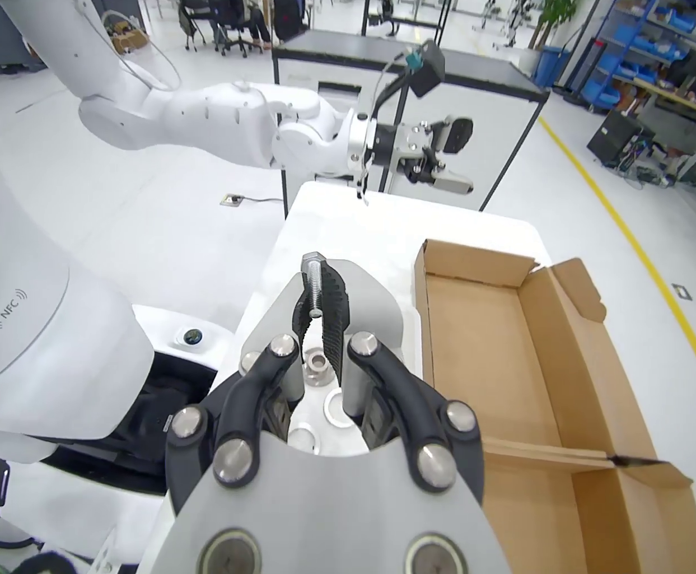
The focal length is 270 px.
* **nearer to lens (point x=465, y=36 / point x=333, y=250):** point x=333, y=250
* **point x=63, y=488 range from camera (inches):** 19
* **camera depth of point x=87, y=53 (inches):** 12
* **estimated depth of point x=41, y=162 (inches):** 65
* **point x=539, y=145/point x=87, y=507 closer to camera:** point x=87, y=507
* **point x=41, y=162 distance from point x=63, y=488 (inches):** 93
